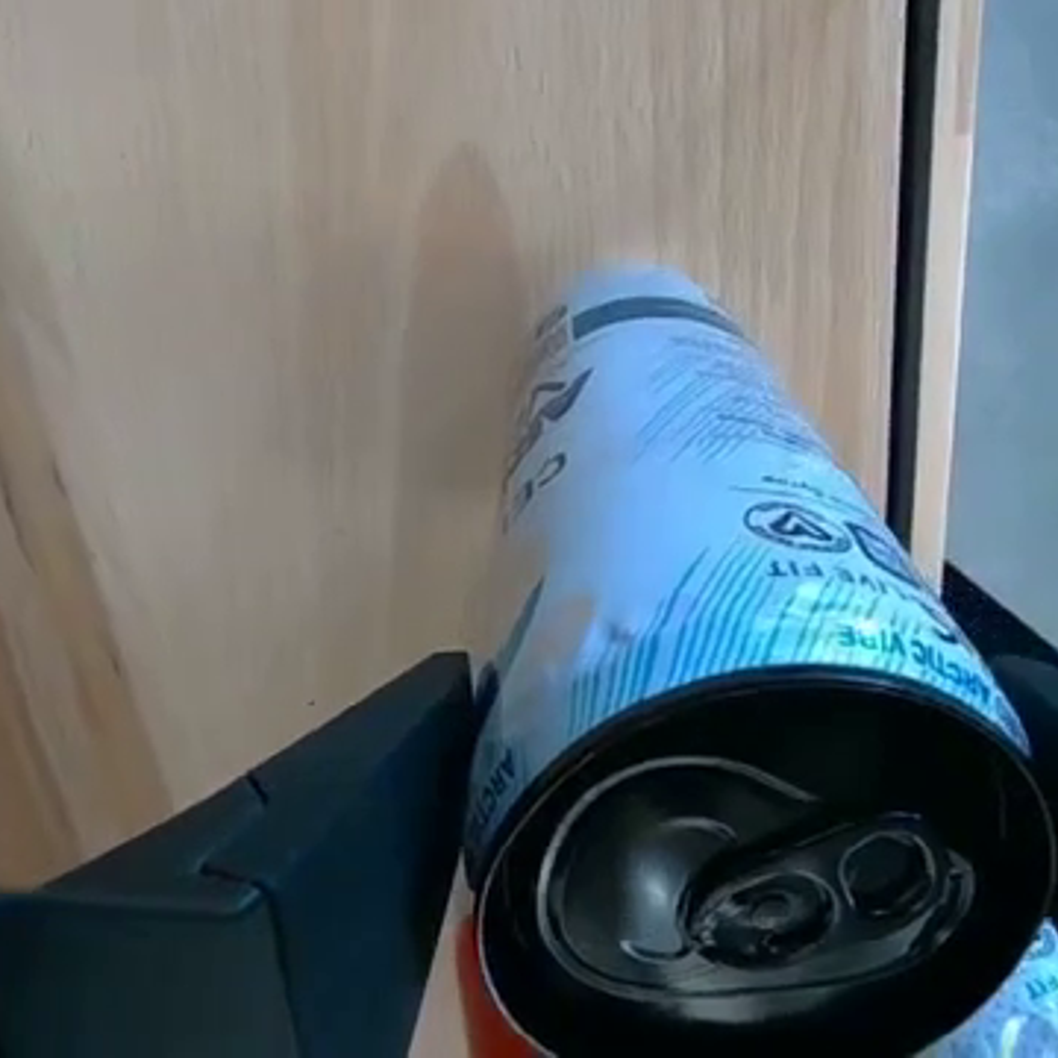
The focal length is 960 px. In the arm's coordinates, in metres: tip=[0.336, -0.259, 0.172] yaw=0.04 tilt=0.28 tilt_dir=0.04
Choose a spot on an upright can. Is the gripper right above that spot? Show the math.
Upright can: at (703, 559)
Going straight down, the gripper lands at: (753, 693)
Gap right in the picture ≈ -0.009 m
Gap up in the picture ≈ 0.020 m
Picture right, in the arm's axes = (cos(yaw), sin(yaw)) = (cos(0.04), sin(0.04)) = (0.999, 0.040)
Picture up, in the arm's axes = (-sin(yaw), cos(yaw)) = (-0.040, 0.999)
Move = gap right * picture right + gap up * picture up = -0.009 * (0.999, 0.040) + 0.020 * (-0.040, 0.999) = (-0.010, 0.020) m
Target = tip + move = (0.336, -0.259) + (-0.010, 0.020) = (0.326, -0.239) m
Length of the move = sqrt((-0.010)^2 + 0.020^2) = 0.022 m
Lined up (within 0.02 m)? 0.022 >= 0.02, so no
